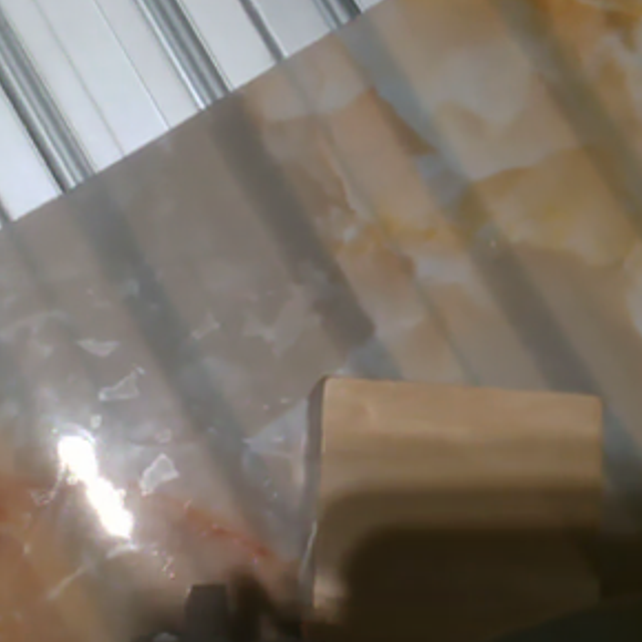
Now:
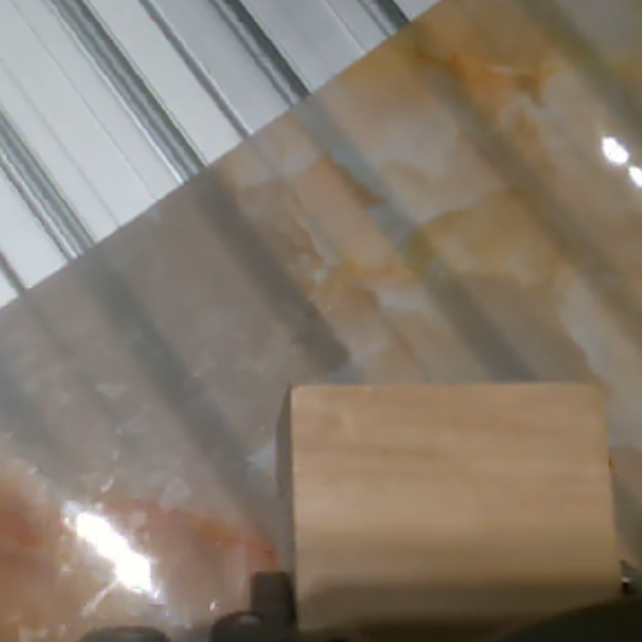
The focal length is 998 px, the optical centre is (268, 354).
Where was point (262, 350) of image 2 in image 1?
[274, 316]
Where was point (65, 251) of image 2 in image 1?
[60, 179]
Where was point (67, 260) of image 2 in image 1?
[61, 190]
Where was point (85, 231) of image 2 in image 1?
[84, 158]
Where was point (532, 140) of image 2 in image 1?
[617, 91]
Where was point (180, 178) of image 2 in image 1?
[201, 103]
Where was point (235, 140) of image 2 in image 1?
[268, 63]
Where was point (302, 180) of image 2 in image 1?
[339, 118]
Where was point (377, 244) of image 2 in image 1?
[420, 202]
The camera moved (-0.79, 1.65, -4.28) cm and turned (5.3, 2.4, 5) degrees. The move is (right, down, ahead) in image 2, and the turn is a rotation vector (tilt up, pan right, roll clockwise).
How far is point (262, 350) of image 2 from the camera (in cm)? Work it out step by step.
Same point in image 1: (274, 316)
Lens distortion: small
With the camera's turn undone = (274, 316) rotated by (-5.3, -2.4, -5) degrees = (233, 410)
Shift in y = 410 − 350 = 60 px
Pixels from centre = 410 − 354 = 56 px
Depth = (focal length × move down − pixels from centre × move ahead) ÷ shift = (998 × 1.65 − 56 × (-4.28)) ÷ 60 = (1646.7 − (-239.68)) ÷ 60 = 1886.38 ÷ 60 = 31.4 cm
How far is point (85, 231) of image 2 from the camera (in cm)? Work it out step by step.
Same point in image 1: (84, 158)
Lens distortion: small
With the camera's turn undone = (84, 158) rotated by (-5.3, -2.4, -5) degrees = (31, 269)
Shift in x = 31 − 85 = -54 px
Pixels from centre = 31 − 268 = -237 px
Depth = (focal length × move right − pixels from centre × move ahead) ÷ shift = (998 × (-0.79) − (-237) × (-4.28)) ÷ (-54) = (-788.42 − 1014.36) ÷ (-54) = -1802.78 ÷ (-54) = 33.4 cm
